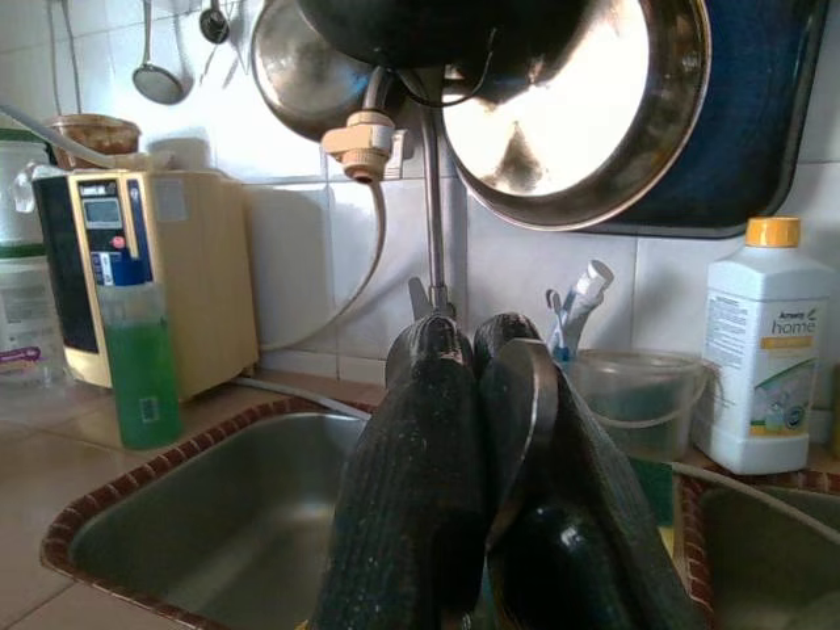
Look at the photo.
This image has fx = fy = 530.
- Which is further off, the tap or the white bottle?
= tap
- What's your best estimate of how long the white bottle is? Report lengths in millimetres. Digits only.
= 223
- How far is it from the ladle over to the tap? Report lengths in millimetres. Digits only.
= 457
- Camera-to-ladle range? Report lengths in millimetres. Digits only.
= 742
